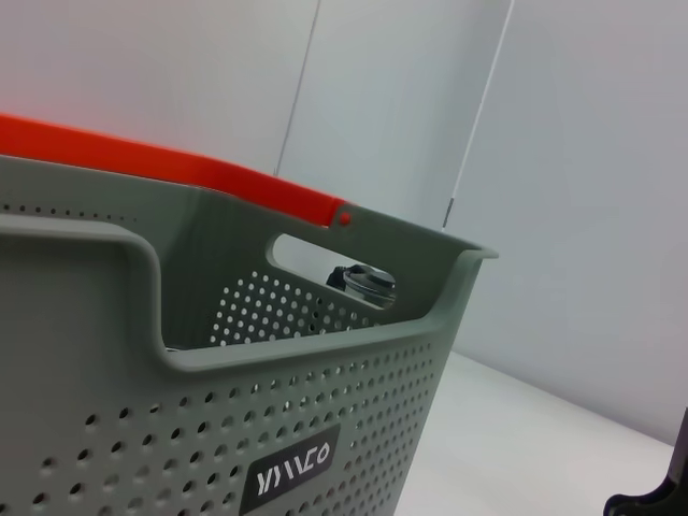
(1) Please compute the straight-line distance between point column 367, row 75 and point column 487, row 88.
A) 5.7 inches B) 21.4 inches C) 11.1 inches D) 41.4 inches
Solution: C
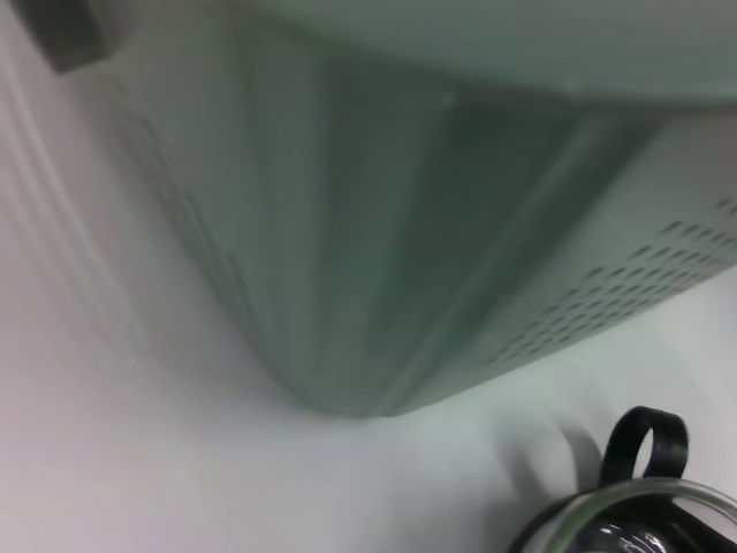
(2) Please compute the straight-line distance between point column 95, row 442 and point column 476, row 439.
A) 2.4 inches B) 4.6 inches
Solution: B
